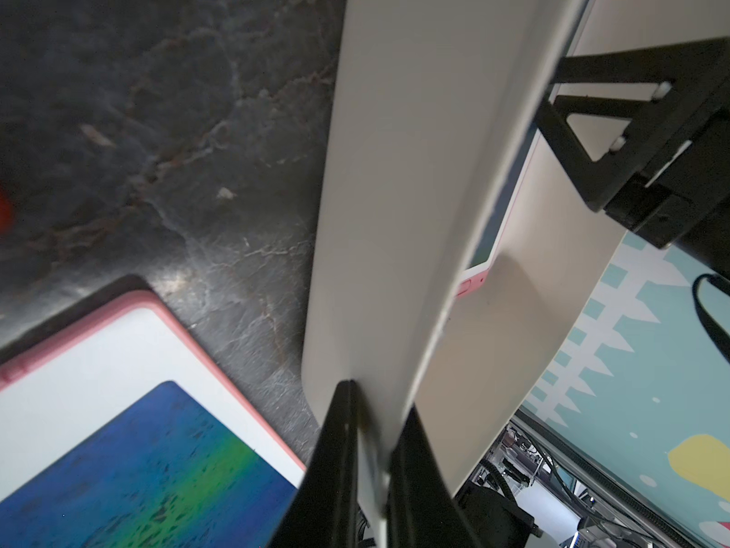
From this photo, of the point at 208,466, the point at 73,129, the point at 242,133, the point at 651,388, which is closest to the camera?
the point at 73,129

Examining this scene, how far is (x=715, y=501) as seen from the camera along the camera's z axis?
1.516 feet

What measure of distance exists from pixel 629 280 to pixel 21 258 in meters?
0.531

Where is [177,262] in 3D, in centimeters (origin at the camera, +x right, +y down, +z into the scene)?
(-5.2, -0.3, 8.5)

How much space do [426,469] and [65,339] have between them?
8.9 centimetres

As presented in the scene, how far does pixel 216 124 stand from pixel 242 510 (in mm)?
170

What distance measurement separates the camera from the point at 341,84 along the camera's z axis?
3.50 inches

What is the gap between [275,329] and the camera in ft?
0.403

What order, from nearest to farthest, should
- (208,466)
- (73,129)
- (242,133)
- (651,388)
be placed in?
1. (73,129)
2. (242,133)
3. (208,466)
4. (651,388)

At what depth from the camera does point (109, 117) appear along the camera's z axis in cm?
6.3

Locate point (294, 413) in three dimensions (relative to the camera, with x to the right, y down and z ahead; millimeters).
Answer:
(-35, 66, 156)

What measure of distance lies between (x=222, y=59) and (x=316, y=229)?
2.22 inches

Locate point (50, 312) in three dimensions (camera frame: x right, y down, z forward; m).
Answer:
(-0.072, 0.008, 0.069)

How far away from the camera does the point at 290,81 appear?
0.285 feet

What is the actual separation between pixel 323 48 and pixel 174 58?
0.137ft

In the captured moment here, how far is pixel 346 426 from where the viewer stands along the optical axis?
0.238 feet

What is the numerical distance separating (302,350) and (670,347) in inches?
19.84

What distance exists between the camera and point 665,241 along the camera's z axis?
0.136 m

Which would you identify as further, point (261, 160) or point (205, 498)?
point (205, 498)

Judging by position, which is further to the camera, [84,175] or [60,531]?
[60,531]

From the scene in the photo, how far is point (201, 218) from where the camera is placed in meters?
0.085

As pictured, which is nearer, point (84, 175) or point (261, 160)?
point (84, 175)

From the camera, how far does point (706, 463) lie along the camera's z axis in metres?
0.444
